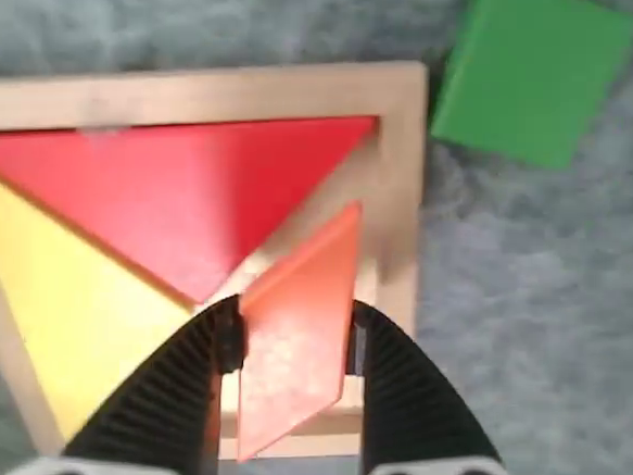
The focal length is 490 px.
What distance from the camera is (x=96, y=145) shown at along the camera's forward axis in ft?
0.381

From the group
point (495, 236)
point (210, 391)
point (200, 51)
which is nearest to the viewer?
point (210, 391)

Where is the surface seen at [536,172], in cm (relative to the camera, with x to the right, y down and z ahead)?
(5.7, -1.7, 12.6)

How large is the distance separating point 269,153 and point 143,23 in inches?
1.58

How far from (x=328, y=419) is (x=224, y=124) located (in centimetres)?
10.1

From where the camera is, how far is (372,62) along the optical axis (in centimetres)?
11.5

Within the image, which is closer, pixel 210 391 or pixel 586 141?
pixel 210 391

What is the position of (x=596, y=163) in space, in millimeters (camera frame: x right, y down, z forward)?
(71, -19, 125)

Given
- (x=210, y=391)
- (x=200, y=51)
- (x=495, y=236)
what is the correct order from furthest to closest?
(x=495, y=236)
(x=200, y=51)
(x=210, y=391)

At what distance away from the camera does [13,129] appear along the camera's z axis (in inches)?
4.61

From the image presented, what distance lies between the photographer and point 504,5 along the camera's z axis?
10.0 cm

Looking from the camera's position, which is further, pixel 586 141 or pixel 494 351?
pixel 494 351

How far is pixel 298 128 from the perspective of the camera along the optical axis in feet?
0.368

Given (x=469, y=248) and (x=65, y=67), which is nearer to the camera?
(x=65, y=67)

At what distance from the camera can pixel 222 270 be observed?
0.129m

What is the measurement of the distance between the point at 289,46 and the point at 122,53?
1.52 inches

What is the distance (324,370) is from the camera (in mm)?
116

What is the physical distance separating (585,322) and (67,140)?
0.150m

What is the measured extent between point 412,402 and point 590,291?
0.081m

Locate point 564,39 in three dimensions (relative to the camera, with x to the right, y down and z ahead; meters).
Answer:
(0.052, -0.041, 0.103)

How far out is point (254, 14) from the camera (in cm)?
11.1

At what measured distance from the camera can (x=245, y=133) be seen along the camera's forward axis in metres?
0.113

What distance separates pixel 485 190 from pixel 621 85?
39mm
